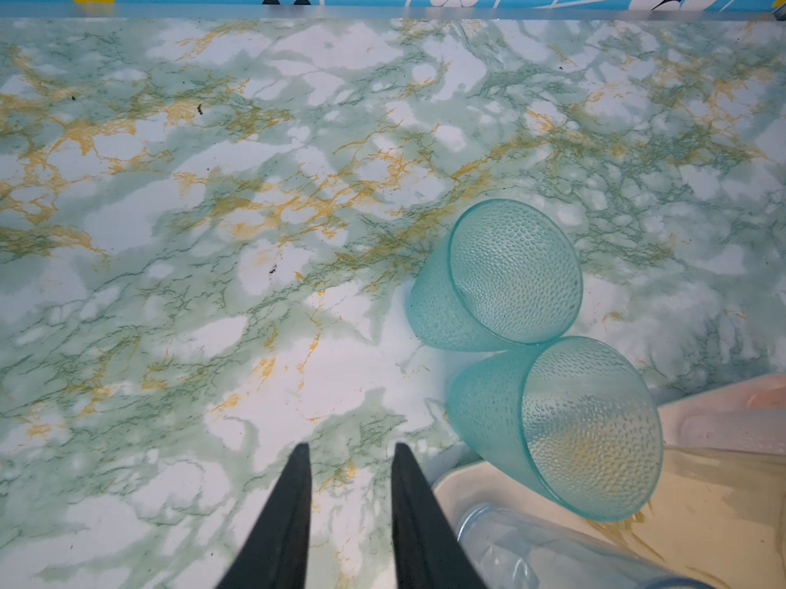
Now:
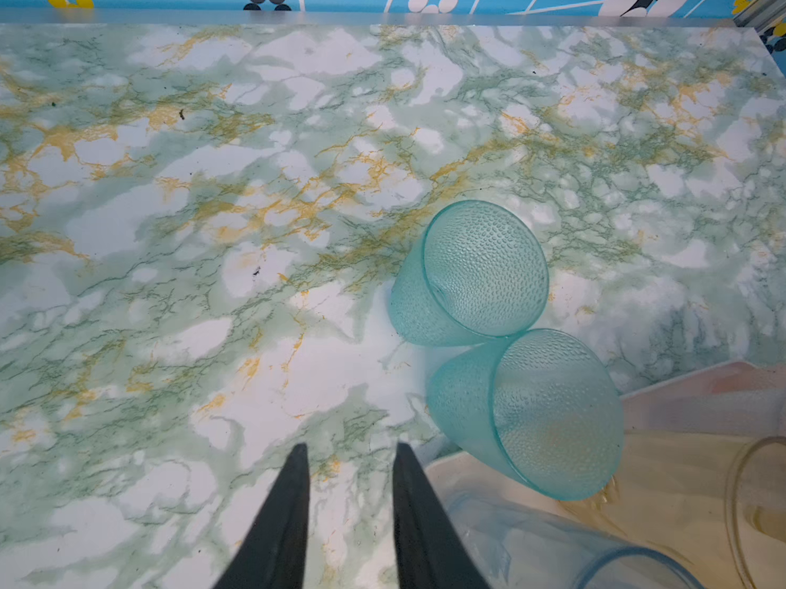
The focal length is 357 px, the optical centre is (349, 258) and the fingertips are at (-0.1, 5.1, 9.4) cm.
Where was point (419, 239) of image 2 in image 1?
[443, 239]
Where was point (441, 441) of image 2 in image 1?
[461, 450]
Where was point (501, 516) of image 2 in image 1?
[526, 533]
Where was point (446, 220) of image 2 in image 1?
[472, 219]
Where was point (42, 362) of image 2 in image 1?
[58, 357]
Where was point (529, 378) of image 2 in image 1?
[556, 387]
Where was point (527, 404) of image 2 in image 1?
[553, 414]
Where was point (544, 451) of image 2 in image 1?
[573, 466]
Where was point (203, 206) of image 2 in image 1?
[220, 202]
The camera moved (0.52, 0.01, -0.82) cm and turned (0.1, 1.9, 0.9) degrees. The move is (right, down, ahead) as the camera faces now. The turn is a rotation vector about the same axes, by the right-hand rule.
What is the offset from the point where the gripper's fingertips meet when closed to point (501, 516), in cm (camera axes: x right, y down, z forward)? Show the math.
In image 1: (526, 533)
Lens distortion: small
Without the rotation = (526, 533) rotated by (-0.1, -1.9, -0.9) degrees = (516, 527)
Disparity in x = 516 − 501 = 15 px
Pixels from centre = 516 − 349 = 167 px
Depth = (focal length × move right − pixels from centre × move ahead) / disparity = (357 × 0.52 − 167 × (-0.82)) / 15 = (185.64 − (-136.94)) / 15 = 322.58 / 15 = 21.5 cm
Right of the camera ≈ 9.1 cm
Down from the camera ≈ 14.6 cm
Offset = (right, down, depth) − fingertips = (9.1, 14.6, 21.5) − (-0.1, 5.1, 9.4) = (9.2, 9.5, 12.1) cm
Would closing now pinch that exact spot? no
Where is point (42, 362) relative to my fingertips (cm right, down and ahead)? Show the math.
In image 1: (58, 357)
Lens distortion: small
Without the rotation = (58, 357) rotated by (-0.1, -1.9, -0.9) degrees = (39, 365)
Disparity in x = 39 − 42 = -3 px, too small to triangulate
Depth ≈ 25.0 cm
Right of the camera ≈ -21.7 cm
Down from the camera ≈ 6.9 cm
Offset = (right, down, depth) − fingertips = (-21.7, 6.9, 25.0) − (-0.1, 5.1, 9.4) = (-21.6, 1.8, 15.6) cm
Would closing now pinch that exact spot? no
